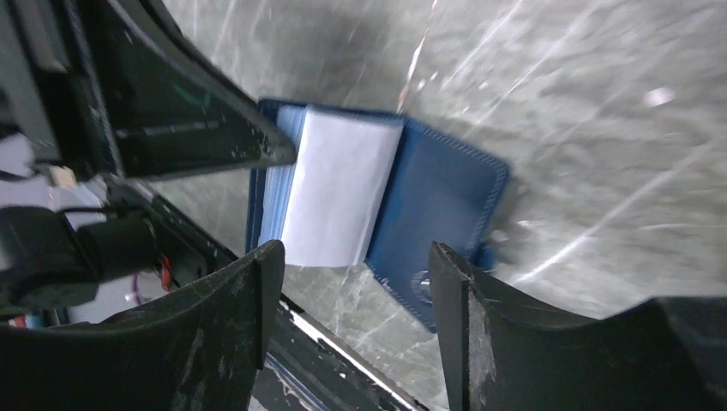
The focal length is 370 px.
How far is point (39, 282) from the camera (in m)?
0.288
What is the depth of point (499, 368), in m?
0.071
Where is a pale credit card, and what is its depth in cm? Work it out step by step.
Position in the image: (334, 189)
Endpoints: (292, 182), (381, 200)
Span in the image = √((381 - 292)² + (200 - 182)²) = 91 px
True span ≈ 5.5 cm
Distance = focal length · true span / span in the image = 370 · 5.5 / 91 = 22.4 cm
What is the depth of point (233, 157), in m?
0.188
